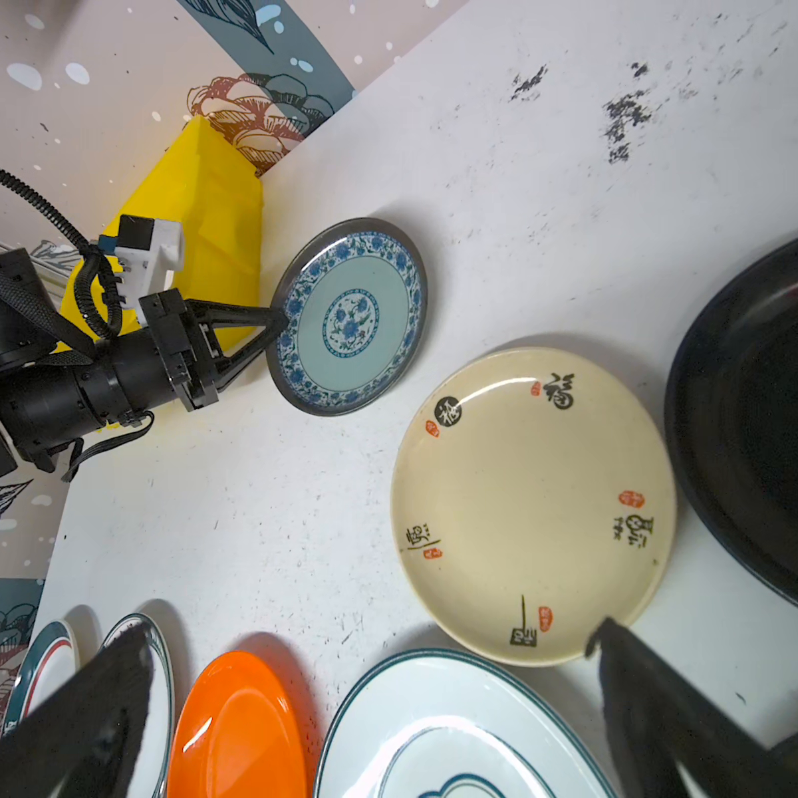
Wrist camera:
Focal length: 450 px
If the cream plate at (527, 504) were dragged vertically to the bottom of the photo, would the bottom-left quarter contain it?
No
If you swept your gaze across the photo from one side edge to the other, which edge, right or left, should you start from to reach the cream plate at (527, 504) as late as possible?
Left
